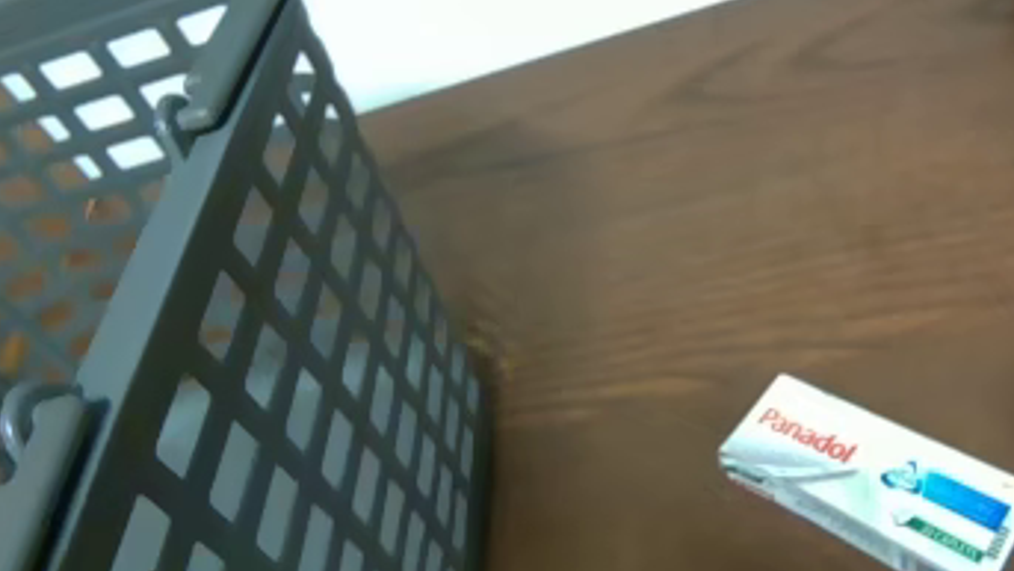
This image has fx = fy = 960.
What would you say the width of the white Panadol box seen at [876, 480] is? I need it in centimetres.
5.3 cm

